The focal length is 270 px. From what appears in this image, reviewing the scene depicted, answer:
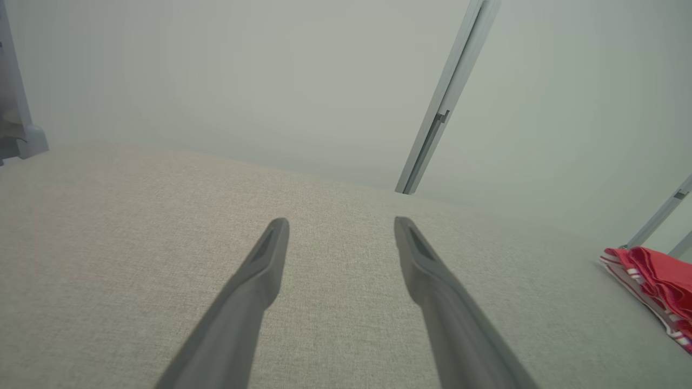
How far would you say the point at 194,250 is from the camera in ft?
0.792

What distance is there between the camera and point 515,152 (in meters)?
0.789

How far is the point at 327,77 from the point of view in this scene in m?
0.638

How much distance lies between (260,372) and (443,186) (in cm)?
77.0

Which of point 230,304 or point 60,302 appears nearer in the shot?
point 230,304

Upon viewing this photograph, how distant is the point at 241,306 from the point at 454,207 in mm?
482

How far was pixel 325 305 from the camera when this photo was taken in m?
0.221

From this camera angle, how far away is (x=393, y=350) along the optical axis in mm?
203

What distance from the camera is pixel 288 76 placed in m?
0.627

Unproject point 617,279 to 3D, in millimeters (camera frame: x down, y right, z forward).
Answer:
(148, 443, 410)

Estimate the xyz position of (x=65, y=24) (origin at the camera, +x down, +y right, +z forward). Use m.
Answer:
(-0.346, -0.586, 0.519)

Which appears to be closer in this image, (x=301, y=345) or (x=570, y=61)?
(x=301, y=345)

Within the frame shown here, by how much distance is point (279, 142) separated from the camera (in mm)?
705

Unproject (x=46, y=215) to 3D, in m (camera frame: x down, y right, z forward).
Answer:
(0.026, -0.283, 0.239)

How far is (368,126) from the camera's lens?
709 millimetres

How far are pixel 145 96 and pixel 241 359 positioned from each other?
0.754 meters

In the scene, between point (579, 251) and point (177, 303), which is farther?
point (579, 251)

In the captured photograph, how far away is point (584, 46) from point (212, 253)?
942 millimetres

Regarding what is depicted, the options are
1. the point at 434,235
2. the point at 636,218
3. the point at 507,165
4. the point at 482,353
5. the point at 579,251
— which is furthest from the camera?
the point at 636,218

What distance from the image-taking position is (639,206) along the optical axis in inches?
36.06

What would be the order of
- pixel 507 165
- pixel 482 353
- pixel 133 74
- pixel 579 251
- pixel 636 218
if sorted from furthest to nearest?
pixel 636 218, pixel 507 165, pixel 133 74, pixel 579 251, pixel 482 353

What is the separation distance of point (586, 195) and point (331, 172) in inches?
34.44

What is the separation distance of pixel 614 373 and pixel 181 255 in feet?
1.398
